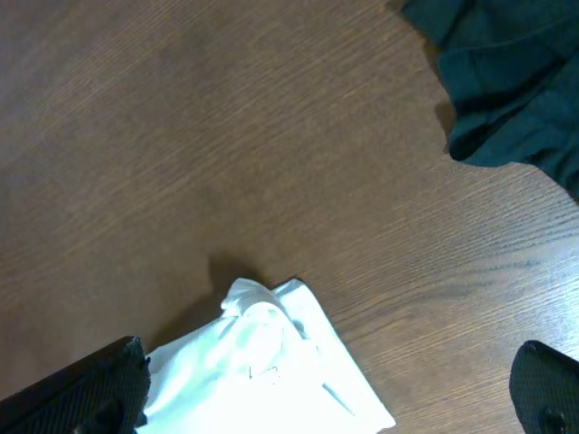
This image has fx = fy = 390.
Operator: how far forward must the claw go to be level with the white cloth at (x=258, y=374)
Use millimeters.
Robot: That'd be 154 mm.
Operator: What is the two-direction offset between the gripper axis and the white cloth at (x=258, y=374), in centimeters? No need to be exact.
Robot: It's 6 cm to the left and 17 cm down in the gripper's frame.
